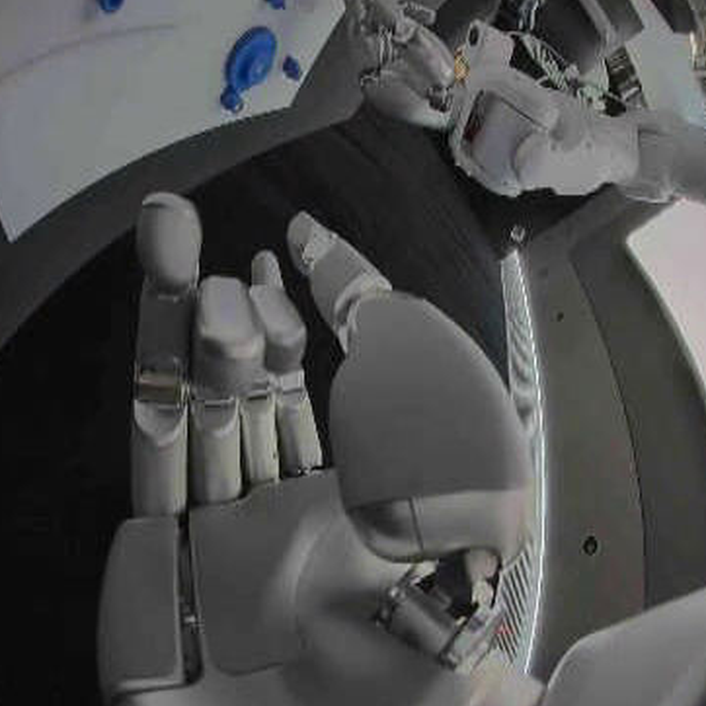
> So how far away from us is the surface at (x=387, y=133) in this picture in metres? Just the number.
1.43
> So how far away from us is the surface at (x=539, y=266) in this picture in metres? Just the number.
1.90
> How far is the surface at (x=277, y=211) from me, looking through this camera in metres? Just the number.
0.72
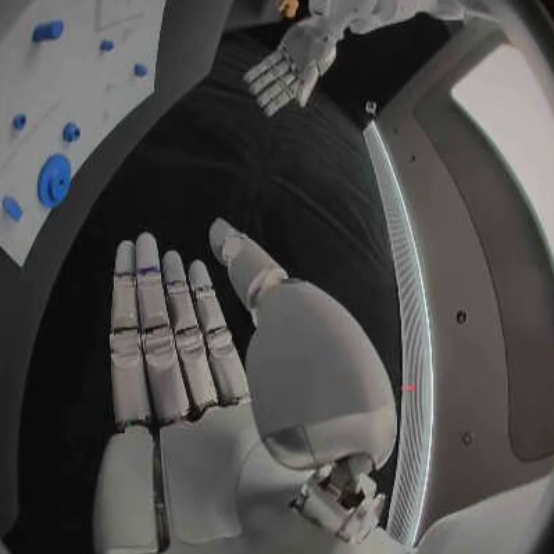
> So how far away from us is the surface at (x=378, y=204) in this picture in metres? Just the number.
1.37
> So how far away from us is the surface at (x=363, y=132) in this picture in metres? Just the number.
1.83
> How far is the surface at (x=285, y=125) from me, looking through this camera in metres? Just the number.
1.09
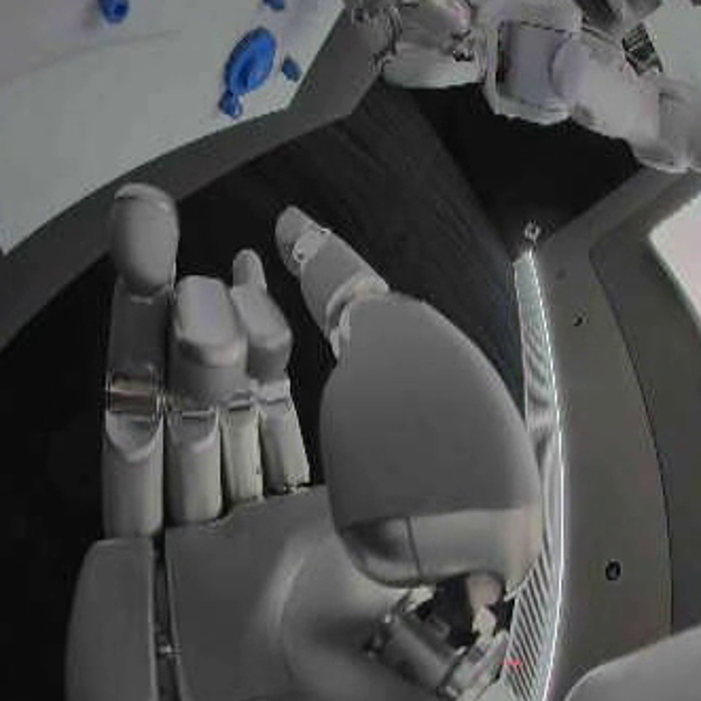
> So how far away from us is the surface at (x=405, y=195) in this picture in metres? Just the number.
1.31
> So how far away from us is the surface at (x=422, y=147) in this picture in metres? Just the number.
1.74
> How far is the surface at (x=437, y=284) from me, looking through this camera in metres? Just the number.
1.22
